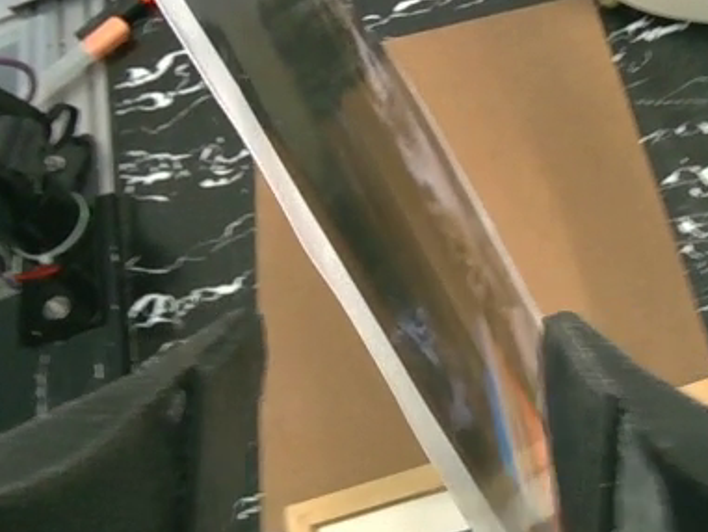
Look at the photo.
closer: pixel (106,211) or pixel (311,391) ... pixel (311,391)
camera range to pixel (34,279) ... 68 cm
est. distance pixel (58,393) to pixel (690,281) ... 46 cm
